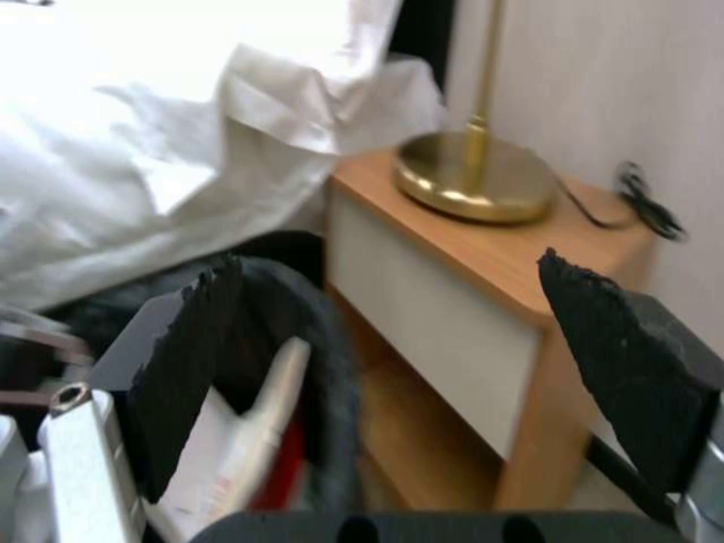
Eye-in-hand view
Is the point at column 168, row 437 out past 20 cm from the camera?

No

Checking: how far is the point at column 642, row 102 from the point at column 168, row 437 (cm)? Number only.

70.7

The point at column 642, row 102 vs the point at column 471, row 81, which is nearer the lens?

point at column 642, row 102

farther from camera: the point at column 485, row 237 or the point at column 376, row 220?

point at column 376, row 220

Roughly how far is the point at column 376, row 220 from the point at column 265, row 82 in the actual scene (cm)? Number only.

19.0

